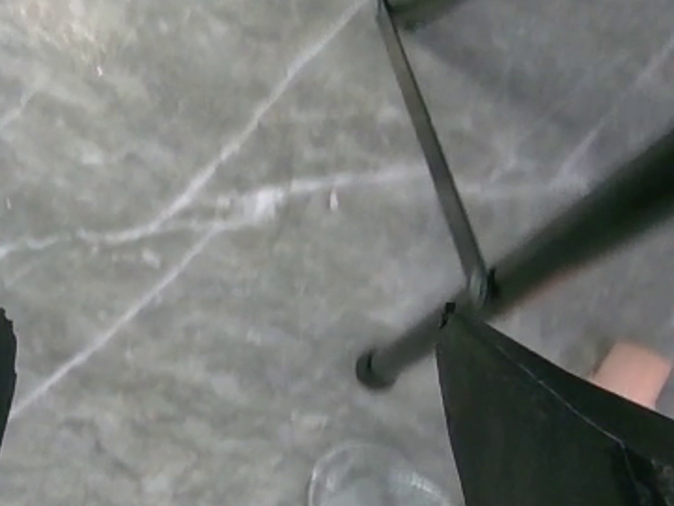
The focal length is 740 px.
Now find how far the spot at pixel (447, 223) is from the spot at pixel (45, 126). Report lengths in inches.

Roughly 7.1 inches.

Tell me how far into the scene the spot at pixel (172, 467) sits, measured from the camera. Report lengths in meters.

It's about 0.336 meters away.

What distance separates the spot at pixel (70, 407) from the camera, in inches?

Its depth is about 12.7 inches.

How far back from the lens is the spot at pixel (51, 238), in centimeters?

That's 30.9 centimeters.

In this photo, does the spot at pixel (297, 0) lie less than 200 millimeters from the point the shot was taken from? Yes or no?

no

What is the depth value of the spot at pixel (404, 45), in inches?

Around 12.6 inches.

